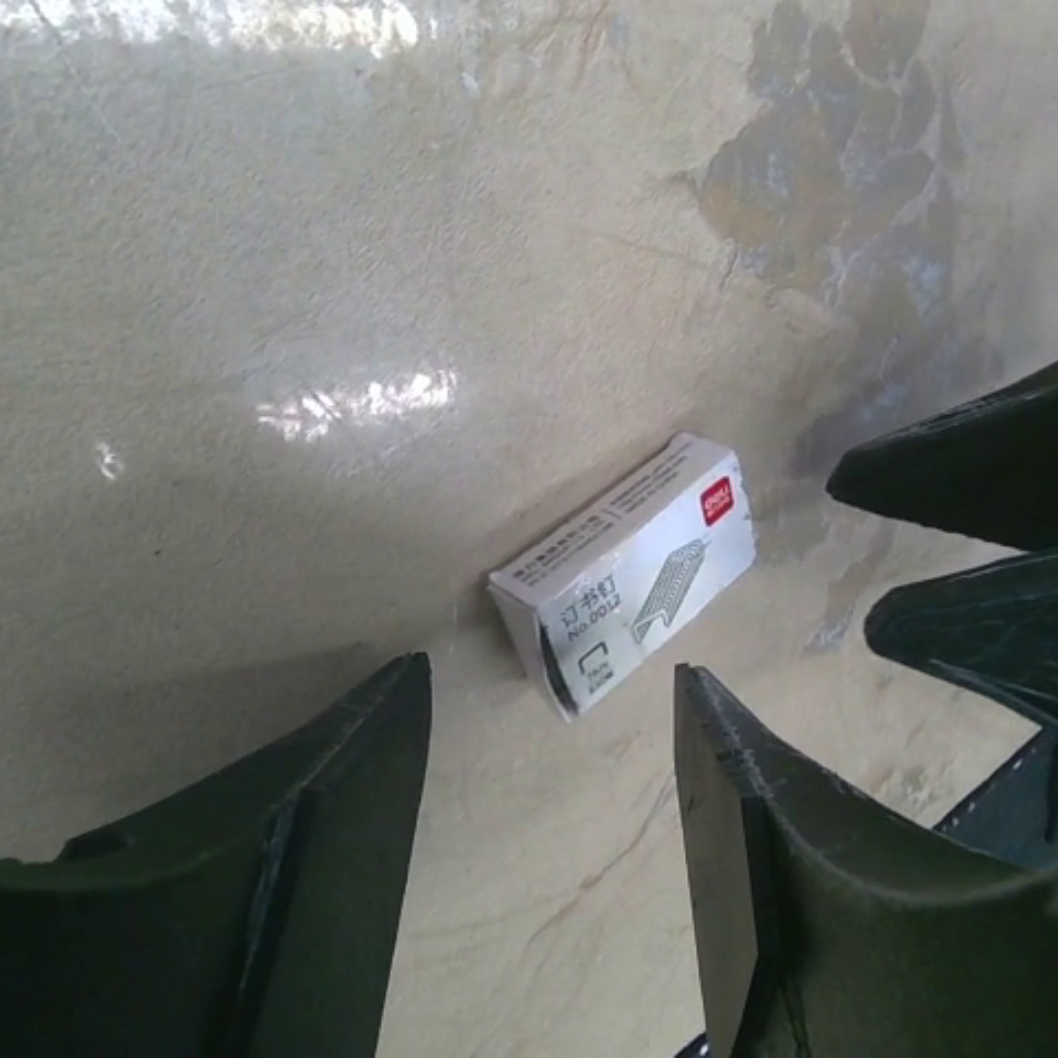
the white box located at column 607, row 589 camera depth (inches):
6.4
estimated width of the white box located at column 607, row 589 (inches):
1.3
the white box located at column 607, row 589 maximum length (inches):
2.3
